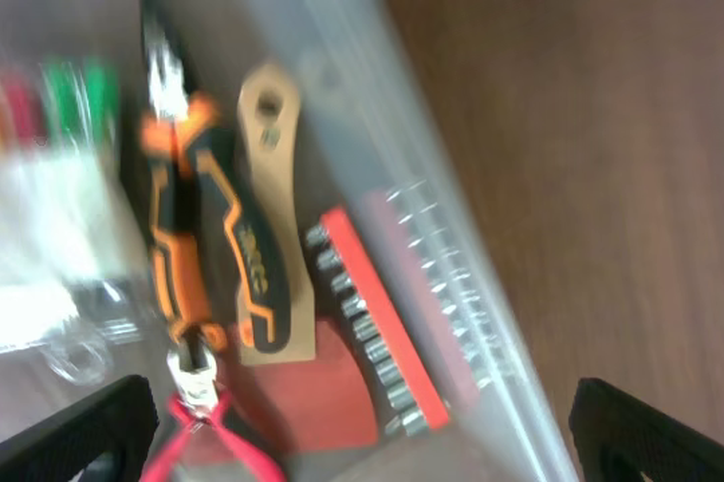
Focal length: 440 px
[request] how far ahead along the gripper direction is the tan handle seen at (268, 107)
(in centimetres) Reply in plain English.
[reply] Only counting the approach direction, the tan handle seen at (268, 107) is forward of the fingertip plane by 12.2 centimetres.
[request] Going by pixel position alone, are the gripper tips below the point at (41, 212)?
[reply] Yes.
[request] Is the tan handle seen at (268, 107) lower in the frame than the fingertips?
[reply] No.
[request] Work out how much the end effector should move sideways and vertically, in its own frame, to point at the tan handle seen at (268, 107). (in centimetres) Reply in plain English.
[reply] To line the gripper up with the tan handle seen at (268, 107) in its own frame, it should move 3.9 centimetres to the left and 4.5 centimetres up.
